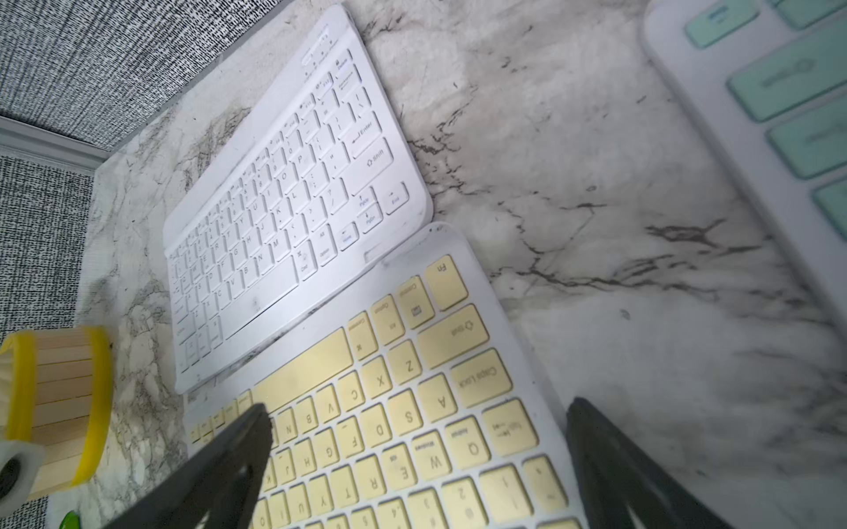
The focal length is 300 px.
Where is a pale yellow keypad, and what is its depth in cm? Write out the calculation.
Pixel: (445, 283)
Edges: (434, 262), (455, 304)
Size in the image = sqrt((455 - 434)^2 + (304 - 262)^2) = 47 px
True size ≈ 1.9 cm
Distance from the camera = focal length * true size / size in the image = 300 * 1.9 / 47 = 12.1 cm
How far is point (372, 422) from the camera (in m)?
0.14
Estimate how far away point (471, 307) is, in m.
0.12
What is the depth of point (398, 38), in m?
0.16
